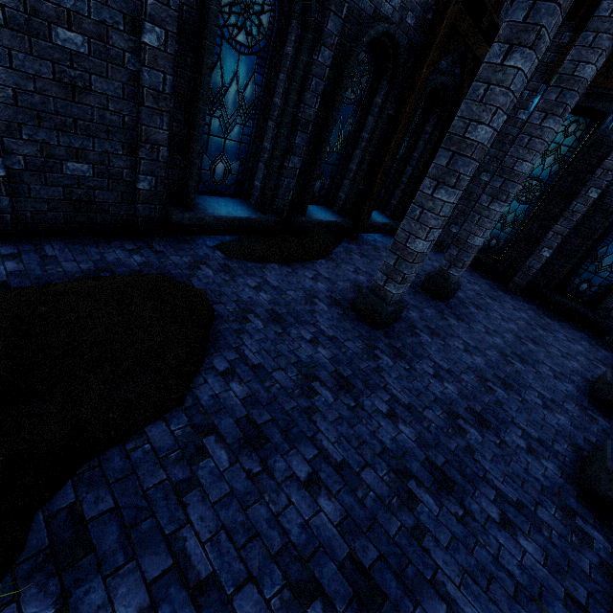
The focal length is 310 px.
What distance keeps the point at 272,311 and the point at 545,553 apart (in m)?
4.22

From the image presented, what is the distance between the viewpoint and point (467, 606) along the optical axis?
245 cm

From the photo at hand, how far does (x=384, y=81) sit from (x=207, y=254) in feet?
19.5

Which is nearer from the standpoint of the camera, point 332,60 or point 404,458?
point 404,458

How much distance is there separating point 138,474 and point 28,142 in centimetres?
437

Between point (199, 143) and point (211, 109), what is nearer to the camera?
point (199, 143)

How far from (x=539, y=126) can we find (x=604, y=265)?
6229 mm

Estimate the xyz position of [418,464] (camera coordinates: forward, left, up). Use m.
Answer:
(3.43, -1.25, -1.76)

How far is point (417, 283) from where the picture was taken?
832 cm

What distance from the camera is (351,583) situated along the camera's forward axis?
7.63ft

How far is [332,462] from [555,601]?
7.25 feet

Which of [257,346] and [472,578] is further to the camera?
[257,346]

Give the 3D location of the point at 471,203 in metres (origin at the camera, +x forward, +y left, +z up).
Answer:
(11.15, -6.01, 3.75)

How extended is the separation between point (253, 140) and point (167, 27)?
2410 millimetres

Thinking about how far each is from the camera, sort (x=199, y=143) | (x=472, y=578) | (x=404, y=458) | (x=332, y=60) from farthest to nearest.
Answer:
(x=332, y=60) > (x=199, y=143) > (x=404, y=458) > (x=472, y=578)

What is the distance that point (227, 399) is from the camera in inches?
130

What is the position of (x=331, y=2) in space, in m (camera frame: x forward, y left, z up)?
(5.36, -0.44, 5.32)

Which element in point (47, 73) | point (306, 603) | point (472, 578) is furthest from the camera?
point (47, 73)

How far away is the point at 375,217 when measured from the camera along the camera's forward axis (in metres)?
10.4

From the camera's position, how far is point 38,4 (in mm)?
3367

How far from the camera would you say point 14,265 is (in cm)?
394

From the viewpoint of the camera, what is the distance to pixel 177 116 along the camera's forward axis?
487 cm

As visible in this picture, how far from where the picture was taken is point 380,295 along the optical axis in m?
5.46
